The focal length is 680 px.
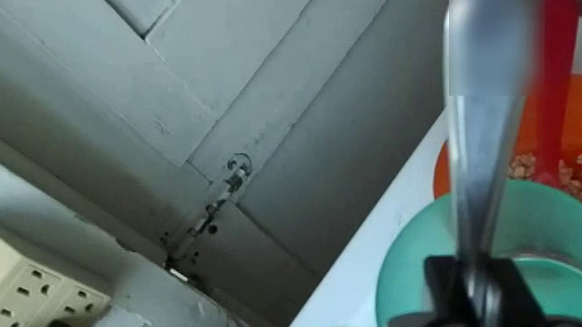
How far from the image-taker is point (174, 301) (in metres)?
0.559

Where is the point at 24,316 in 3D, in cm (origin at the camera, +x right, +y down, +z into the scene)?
(-16.0, 9.3, 41.8)

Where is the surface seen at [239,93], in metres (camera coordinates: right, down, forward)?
(-0.044, -0.060, 0.604)

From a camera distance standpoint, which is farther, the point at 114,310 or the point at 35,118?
the point at 114,310

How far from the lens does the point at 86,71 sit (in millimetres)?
498

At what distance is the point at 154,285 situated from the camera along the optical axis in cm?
53.5

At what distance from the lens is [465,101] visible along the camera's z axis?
15.0cm

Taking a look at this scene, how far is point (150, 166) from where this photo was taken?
0.566m

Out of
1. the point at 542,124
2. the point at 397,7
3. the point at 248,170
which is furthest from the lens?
the point at 397,7

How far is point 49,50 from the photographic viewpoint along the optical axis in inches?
18.62

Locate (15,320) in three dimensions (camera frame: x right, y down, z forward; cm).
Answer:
(-16.4, 9.5, 41.5)

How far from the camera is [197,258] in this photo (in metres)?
0.641

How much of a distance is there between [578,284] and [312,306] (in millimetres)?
230

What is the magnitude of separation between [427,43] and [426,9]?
4.1cm

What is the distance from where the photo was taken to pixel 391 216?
0.421 m

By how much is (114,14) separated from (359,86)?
297mm

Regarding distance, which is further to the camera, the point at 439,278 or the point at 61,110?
the point at 61,110

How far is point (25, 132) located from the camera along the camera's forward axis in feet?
1.580

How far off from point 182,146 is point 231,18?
0.111m

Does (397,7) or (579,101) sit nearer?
(579,101)

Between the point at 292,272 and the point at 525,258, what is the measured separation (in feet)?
1.841

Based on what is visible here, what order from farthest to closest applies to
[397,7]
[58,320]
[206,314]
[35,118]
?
[397,7], [206,314], [35,118], [58,320]

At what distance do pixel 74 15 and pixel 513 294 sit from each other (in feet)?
1.332
